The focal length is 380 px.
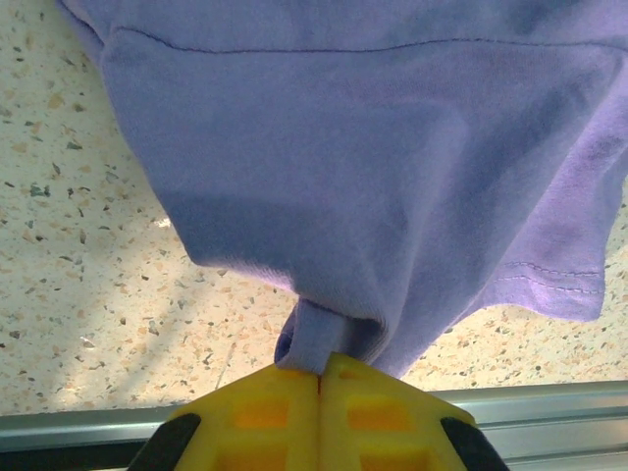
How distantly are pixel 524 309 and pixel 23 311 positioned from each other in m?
0.19

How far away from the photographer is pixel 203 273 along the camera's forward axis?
5.16 inches

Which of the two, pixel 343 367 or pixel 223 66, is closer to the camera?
pixel 343 367

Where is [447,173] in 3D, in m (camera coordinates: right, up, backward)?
(0.042, 0.019, -0.119)

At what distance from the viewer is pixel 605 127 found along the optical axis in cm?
12.6

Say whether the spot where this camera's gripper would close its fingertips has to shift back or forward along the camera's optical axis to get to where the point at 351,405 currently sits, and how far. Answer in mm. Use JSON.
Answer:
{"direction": "back", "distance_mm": 24}

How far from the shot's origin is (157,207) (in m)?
0.12

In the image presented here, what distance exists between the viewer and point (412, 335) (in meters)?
0.13

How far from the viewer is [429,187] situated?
0.382ft

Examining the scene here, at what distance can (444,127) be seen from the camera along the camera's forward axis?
4.48 inches

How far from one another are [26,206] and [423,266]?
0.404 ft

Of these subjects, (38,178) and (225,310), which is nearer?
(38,178)

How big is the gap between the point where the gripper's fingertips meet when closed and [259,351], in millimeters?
60

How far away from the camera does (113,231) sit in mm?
120

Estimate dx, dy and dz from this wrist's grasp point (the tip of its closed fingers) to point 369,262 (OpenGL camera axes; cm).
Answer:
(1.4, 2.6, -1.5)

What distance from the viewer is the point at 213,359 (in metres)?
0.15

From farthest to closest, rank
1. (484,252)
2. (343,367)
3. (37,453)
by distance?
1. (37,453)
2. (484,252)
3. (343,367)

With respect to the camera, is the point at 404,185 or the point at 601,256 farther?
the point at 601,256

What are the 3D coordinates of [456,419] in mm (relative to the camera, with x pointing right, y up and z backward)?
(23, -30, -62)

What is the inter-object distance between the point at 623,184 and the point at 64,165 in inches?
7.69

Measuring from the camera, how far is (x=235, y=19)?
0.10 meters

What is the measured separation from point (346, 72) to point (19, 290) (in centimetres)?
12.4

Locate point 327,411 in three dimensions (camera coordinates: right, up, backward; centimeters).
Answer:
(0.2, -3.0, -6.4)

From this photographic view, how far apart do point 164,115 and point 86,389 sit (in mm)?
107

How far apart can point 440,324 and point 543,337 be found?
0.07 metres

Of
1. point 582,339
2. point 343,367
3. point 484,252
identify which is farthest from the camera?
point 582,339

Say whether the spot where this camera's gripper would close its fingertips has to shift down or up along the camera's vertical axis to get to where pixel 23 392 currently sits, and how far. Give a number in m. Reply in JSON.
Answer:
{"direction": "down", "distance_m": 0.023}
